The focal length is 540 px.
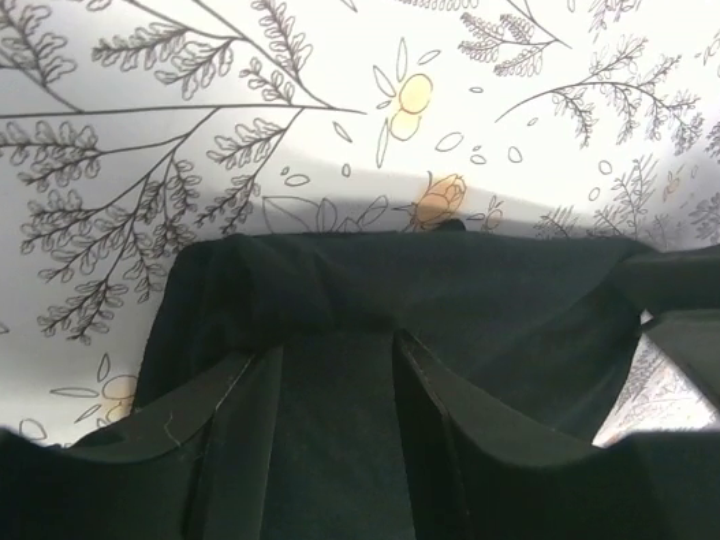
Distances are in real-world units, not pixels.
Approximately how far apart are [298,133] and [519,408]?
0.162 m

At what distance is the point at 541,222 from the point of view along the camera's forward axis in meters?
0.203

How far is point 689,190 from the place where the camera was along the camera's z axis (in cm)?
25.9

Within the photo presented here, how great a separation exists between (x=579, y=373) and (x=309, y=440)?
0.142 metres

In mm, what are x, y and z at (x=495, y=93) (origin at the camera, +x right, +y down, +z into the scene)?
(38, -50, 152)

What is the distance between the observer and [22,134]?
0.304 feet

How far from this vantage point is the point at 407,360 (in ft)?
0.380

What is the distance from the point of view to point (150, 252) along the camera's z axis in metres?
0.120

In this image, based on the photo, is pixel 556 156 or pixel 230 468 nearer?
pixel 230 468

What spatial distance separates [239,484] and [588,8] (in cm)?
15.4

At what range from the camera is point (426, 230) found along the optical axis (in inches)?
6.63

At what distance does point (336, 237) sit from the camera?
0.145 meters

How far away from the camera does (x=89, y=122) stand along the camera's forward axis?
0.098m

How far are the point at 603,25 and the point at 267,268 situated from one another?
0.124 metres

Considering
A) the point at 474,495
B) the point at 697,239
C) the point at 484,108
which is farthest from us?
the point at 697,239

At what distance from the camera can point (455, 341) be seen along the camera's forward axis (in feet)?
0.603

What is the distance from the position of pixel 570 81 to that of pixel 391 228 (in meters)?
0.073

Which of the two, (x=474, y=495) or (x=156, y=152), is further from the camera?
(x=156, y=152)

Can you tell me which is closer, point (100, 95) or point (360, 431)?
point (100, 95)

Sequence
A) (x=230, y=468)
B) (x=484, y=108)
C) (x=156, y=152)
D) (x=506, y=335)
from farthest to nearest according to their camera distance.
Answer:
(x=506, y=335), (x=484, y=108), (x=156, y=152), (x=230, y=468)

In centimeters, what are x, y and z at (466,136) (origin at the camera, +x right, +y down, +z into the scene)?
(3.1, -3.8, 15.5)

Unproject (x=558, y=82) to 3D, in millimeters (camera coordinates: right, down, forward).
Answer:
(60, -57, 165)

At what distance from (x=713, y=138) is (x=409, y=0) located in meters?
0.191
